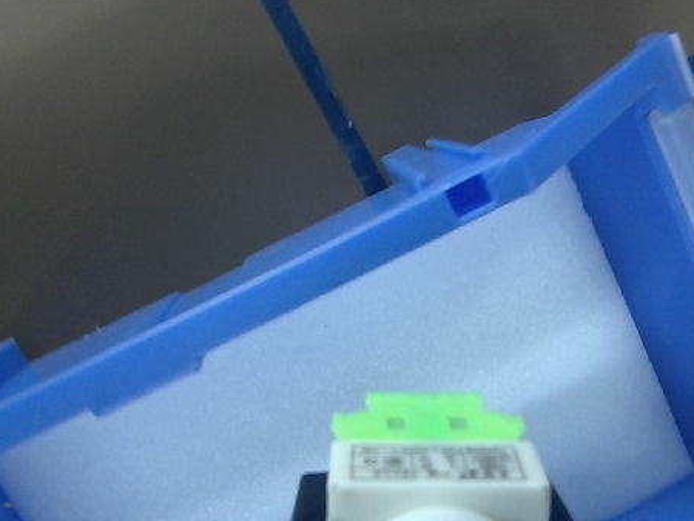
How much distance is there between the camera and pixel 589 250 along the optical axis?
31.5cm

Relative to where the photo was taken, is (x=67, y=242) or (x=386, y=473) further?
(x=67, y=242)

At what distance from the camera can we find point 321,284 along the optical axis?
0.196 metres

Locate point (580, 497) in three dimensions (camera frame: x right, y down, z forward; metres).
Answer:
(0.110, 0.112, 0.334)

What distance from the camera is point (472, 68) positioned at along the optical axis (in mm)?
318

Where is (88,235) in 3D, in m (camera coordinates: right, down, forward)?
(-0.117, -0.012, 0.327)

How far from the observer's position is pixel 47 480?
1.032 feet

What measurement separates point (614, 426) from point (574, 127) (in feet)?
0.585

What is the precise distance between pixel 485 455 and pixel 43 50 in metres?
0.266

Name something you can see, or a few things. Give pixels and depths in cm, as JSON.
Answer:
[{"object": "blue plastic bin", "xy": [259, 295], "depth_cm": 19.4}]

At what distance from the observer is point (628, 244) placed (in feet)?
0.967

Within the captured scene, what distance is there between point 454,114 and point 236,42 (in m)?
0.102

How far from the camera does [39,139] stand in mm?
317

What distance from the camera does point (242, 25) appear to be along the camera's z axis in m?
0.314

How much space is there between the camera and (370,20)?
1.022 feet

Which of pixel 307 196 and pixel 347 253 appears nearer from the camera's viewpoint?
pixel 347 253

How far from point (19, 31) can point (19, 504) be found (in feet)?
0.672

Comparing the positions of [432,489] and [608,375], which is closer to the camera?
[432,489]
